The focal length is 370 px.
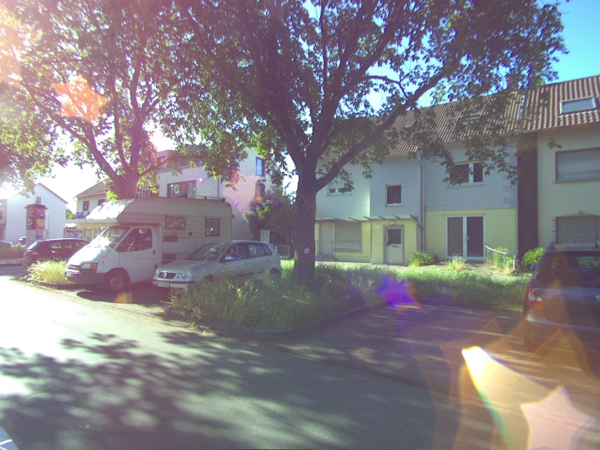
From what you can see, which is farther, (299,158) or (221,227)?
(221,227)

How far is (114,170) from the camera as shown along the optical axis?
14.5 m

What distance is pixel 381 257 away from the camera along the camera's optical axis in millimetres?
22098

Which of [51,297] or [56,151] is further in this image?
[56,151]

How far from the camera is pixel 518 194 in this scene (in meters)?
19.0

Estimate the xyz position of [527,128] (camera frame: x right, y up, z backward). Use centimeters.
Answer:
(539, 223, -935)

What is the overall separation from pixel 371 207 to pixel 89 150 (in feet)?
49.9

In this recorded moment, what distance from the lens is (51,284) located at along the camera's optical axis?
10885 millimetres

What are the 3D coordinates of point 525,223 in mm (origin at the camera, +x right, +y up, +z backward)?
(10740, 70, -18837)

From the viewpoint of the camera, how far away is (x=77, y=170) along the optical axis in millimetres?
13981

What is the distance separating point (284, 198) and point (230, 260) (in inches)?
769

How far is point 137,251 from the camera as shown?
10453 millimetres

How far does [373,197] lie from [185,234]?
44.7 feet

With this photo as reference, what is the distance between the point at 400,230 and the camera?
2173 centimetres

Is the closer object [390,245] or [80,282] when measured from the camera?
[80,282]

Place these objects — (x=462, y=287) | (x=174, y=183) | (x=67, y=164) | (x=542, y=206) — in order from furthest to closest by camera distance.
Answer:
(x=174, y=183) → (x=542, y=206) → (x=67, y=164) → (x=462, y=287)

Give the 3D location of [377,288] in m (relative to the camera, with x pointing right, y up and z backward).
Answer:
(1.88, -1.51, -9.40)

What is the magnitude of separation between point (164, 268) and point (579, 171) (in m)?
18.6

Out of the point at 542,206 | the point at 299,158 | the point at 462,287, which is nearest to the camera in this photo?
the point at 299,158

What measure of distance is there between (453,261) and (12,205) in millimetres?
66442

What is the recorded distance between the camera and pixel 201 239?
476 inches

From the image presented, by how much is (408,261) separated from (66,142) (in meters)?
17.8

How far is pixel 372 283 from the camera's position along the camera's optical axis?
9089mm
